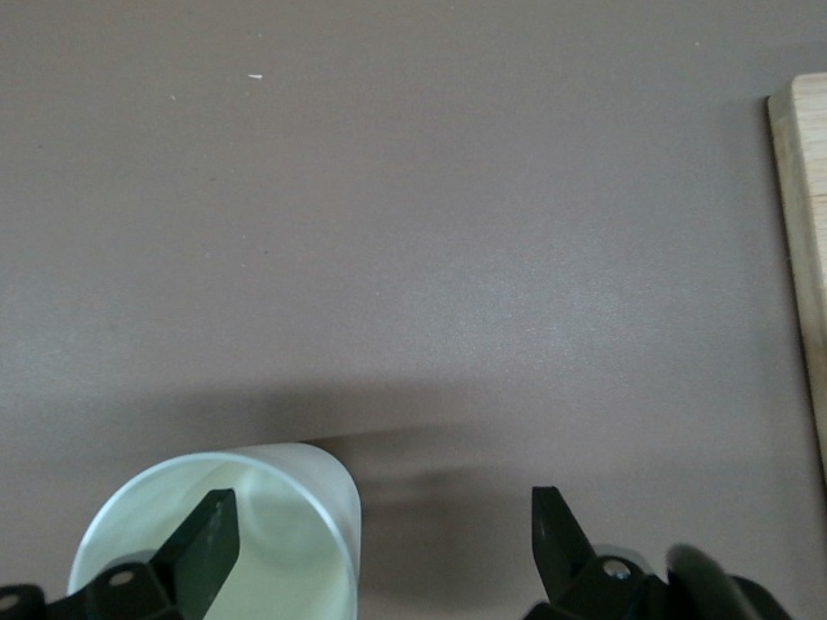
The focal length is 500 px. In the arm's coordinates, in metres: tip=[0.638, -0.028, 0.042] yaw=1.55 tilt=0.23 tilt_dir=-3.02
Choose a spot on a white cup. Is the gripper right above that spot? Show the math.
White cup: at (291, 578)
Spot straight below the gripper: (394, 466)
Gap right in the picture ≈ -0.043 m
Gap up in the picture ≈ -0.045 m
Picture right, in the arm's axes = (cos(yaw), sin(yaw)) = (cos(1.55), sin(1.55)) = (0.021, 1.000)
Picture up, in the arm's axes = (-sin(yaw), cos(yaw)) = (-1.000, 0.021)
Move = gap right * picture right + gap up * picture up = -0.043 * (0.021, 1.000) + (-0.045) * (-1.000, 0.021) = (0.044, -0.044) m
Goal = tip + move = (0.638, -0.028) + (0.044, -0.044) = (0.682, -0.072) m
Distance to move = sqrt(0.044^2 + (-0.044)^2) = 0.062 m
Lined up (within 0.02 m)? 0.062 >= 0.02, so no
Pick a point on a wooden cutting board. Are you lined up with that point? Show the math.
Wooden cutting board: at (799, 106)
Spot straight below the gripper: (394, 466)
Gap right in the picture ≈ 0.172 m
Gap up in the picture ≈ 0.146 m
Picture right, in the arm's axes = (cos(yaw), sin(yaw)) = (cos(1.55), sin(1.55)) = (0.021, 1.000)
Picture up, in the arm's axes = (-sin(yaw), cos(yaw)) = (-1.000, 0.021)
Move = gap right * picture right + gap up * picture up = 0.172 * (0.021, 1.000) + 0.146 * (-1.000, 0.021) = (-0.142, 0.175) m
Goal = tip + move = (0.638, -0.028) + (-0.142, 0.175) = (0.496, 0.147) m
Distance to move = sqrt((-0.142)^2 + 0.175^2) = 0.225 m
Lined up (within 0.02 m)? 0.225 >= 0.02, so no
